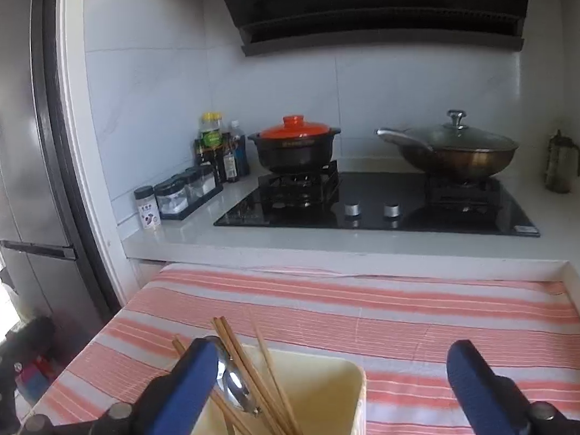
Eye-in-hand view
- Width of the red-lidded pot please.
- Around 20.5 cm
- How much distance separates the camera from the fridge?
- Around 83.5 cm
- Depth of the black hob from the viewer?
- Around 88.1 cm
